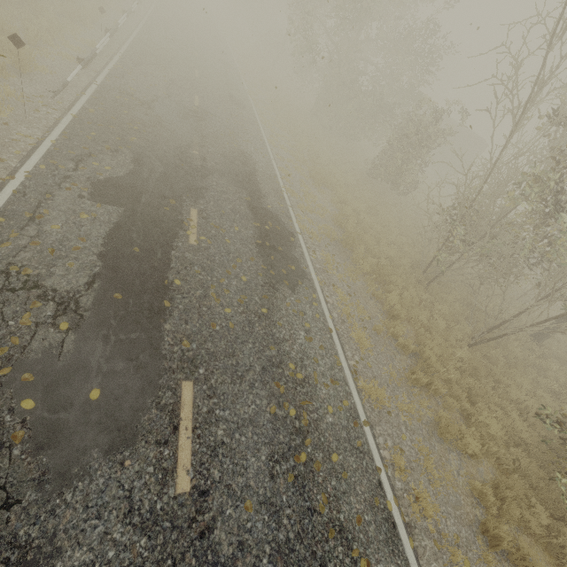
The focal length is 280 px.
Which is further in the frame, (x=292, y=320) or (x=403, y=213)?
(x=403, y=213)

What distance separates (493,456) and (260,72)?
3288cm

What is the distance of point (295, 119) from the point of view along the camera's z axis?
71.1 feet

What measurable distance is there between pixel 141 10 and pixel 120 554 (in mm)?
33257

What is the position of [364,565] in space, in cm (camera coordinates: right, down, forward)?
(118, 410, 412)

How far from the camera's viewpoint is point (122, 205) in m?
6.78

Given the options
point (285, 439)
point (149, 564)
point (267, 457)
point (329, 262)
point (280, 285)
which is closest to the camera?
point (149, 564)

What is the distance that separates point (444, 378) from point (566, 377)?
27.3ft

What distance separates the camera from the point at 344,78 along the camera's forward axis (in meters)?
20.1

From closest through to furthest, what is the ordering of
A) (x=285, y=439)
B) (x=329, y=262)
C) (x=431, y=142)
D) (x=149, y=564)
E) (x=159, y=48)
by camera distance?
(x=149, y=564) < (x=285, y=439) < (x=329, y=262) < (x=431, y=142) < (x=159, y=48)

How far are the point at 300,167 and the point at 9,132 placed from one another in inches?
440

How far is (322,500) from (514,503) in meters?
4.78

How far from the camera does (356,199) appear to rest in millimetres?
15414

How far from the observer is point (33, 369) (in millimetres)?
3898

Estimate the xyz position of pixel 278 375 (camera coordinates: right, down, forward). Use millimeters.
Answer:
(-96, 1808, 5590)

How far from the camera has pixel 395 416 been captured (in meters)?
6.57

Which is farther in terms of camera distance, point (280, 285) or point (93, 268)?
point (280, 285)

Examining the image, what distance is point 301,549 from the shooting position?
3895 mm

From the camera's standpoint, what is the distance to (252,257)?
7637 millimetres

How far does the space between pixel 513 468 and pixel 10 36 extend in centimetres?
1596

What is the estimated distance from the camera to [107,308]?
491 centimetres

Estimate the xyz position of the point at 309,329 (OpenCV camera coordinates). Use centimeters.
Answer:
(64, 111, 691)

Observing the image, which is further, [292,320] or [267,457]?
[292,320]
